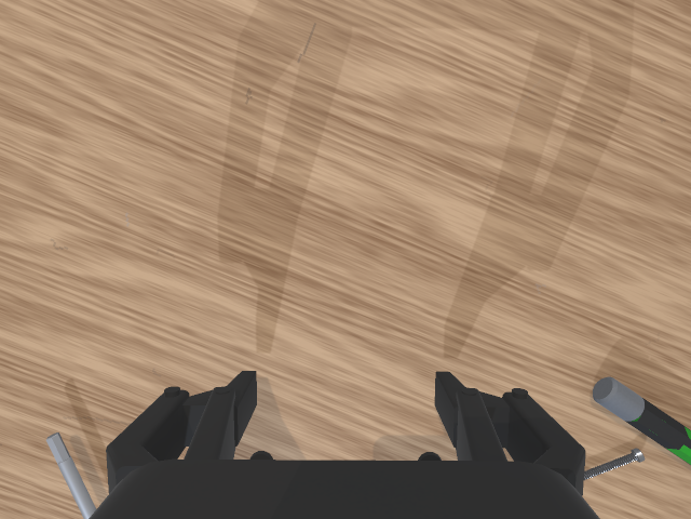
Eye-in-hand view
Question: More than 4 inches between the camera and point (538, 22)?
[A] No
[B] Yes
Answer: [B]

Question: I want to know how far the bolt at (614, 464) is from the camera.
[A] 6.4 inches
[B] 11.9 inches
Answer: [A]

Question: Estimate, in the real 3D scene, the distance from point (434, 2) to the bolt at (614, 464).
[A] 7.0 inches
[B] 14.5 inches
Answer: [A]

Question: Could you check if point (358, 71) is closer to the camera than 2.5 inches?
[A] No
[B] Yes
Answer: [A]

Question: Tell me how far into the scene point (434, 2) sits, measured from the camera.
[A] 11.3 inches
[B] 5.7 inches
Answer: [B]

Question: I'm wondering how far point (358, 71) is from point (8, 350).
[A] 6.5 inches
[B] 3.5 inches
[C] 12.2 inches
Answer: [A]

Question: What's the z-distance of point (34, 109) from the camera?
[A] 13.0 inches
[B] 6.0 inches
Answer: [B]

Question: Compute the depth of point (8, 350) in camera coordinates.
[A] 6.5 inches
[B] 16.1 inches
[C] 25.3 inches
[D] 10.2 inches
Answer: [A]

